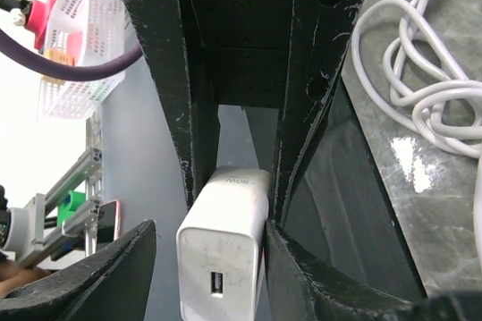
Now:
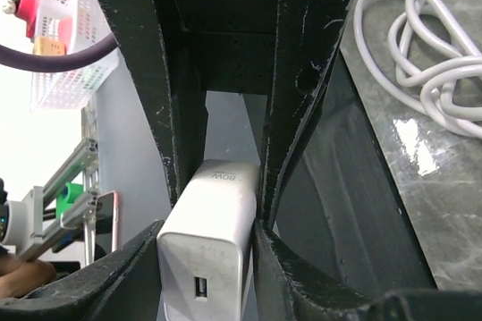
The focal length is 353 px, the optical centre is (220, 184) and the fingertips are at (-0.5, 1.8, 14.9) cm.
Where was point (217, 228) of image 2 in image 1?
[234, 224]
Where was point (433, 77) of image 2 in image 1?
[424, 98]
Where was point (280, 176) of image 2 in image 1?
[291, 178]
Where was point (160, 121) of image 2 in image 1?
[180, 127]
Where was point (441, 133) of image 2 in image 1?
[431, 150]
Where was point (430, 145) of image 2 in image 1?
[421, 161]
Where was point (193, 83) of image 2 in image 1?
[208, 95]
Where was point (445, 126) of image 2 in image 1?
[435, 143]
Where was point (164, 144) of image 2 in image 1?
[183, 148]
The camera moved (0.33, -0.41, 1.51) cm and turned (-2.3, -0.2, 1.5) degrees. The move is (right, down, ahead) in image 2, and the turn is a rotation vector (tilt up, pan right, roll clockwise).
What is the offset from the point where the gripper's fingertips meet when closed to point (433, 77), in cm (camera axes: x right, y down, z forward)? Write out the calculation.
In image 1: (424, 98)
Lens distortion: small
Corrected for the turn = (424, 98) rotated by (2.3, 0.2, -1.5) degrees = (425, 77)
Disparity in x = 425 - 433 = -8 px, too small to triangulate
Depth by eye ~ 24.2 cm
Right of the camera ~ 14.8 cm
Down from the camera ~ -7.5 cm
Offset = (right, down, depth) - fingertips = (14.8, -7.5, 24.2) - (-0.5, 1.8, 14.9) = (15.3, -9.3, 9.3) cm
Between the fingers? no
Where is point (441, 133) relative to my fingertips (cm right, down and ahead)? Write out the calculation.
In image 1: (431, 150)
Lens distortion: small
Corrected for the turn = (431, 150) rotated by (2.3, 0.2, -1.5) degrees = (433, 130)
Disparity in x = 433 - 441 = -8 px, too small to triangulate
Depth by eye ~ 26.4 cm
Right of the camera ~ 16.7 cm
Down from the camera ~ -3.9 cm
Offset = (right, down, depth) - fingertips = (16.7, -3.9, 26.4) - (-0.5, 1.8, 14.9) = (17.2, -5.7, 11.5) cm
Between the fingers? no
